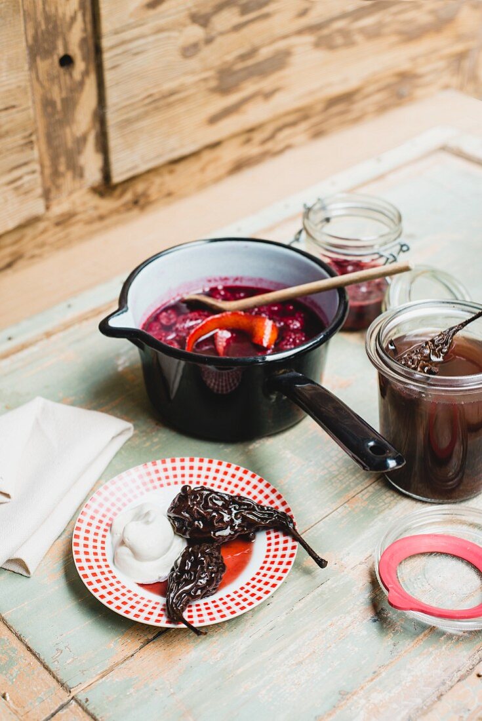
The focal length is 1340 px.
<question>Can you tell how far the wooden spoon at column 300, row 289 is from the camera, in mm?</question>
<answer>The distance from the camera to the wooden spoon at column 300, row 289 is 1078 millimetres.</answer>
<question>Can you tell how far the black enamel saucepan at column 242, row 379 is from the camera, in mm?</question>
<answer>The distance from the camera to the black enamel saucepan at column 242, row 379 is 1009 millimetres.</answer>
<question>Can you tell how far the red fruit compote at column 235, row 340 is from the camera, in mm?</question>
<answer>The distance from the camera to the red fruit compote at column 235, row 340 is 1083 millimetres.</answer>
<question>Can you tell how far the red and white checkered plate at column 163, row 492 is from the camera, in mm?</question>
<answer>The distance from the camera to the red and white checkered plate at column 163, row 492 is 1008 millimetres.</answer>
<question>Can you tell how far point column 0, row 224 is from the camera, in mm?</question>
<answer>The distance from the camera to point column 0, row 224 is 1304 millimetres.</answer>
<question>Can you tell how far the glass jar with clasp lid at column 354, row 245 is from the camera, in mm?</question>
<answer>The distance from the camera to the glass jar with clasp lid at column 354, row 245 is 1179 millimetres.</answer>
